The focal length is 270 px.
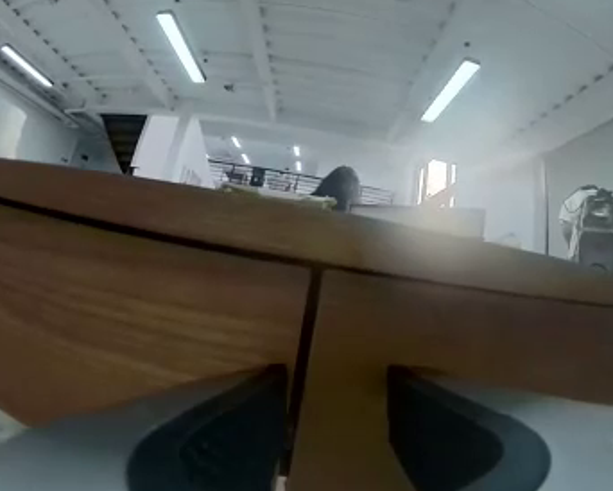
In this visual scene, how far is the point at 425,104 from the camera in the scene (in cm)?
325.5

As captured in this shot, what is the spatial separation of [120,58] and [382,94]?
3872 millimetres

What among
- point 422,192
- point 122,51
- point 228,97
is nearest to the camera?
point 122,51

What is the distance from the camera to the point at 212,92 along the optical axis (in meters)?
3.971

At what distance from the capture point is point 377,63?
2769mm

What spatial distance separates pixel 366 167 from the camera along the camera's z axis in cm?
511.2

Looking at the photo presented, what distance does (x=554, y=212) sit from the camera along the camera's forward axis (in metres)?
2.749

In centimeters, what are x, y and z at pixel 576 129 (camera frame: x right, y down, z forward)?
(327.9, -142.7, 222.4)

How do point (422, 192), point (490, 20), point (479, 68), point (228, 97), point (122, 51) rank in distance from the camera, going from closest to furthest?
point (490, 20) → point (479, 68) → point (122, 51) → point (228, 97) → point (422, 192)

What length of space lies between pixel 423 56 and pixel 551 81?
1.572 metres

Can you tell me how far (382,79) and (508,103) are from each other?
171.1 cm

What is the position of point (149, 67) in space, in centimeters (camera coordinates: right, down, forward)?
(-242.9, -265.5, 339.1)

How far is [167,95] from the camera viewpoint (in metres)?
4.091

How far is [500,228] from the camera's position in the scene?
366.5 cm

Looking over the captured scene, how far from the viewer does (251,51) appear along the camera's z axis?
2.933 m

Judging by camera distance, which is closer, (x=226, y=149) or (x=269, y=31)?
(x=269, y=31)

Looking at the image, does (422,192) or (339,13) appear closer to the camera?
(339,13)

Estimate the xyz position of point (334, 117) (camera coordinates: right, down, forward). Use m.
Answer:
(0.429, -2.107, 4.155)

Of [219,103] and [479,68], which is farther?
[219,103]

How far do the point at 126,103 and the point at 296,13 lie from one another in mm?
3801

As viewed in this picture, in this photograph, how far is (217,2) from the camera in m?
2.202

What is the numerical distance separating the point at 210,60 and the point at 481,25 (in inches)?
129.17

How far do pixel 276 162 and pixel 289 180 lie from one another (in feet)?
1.594
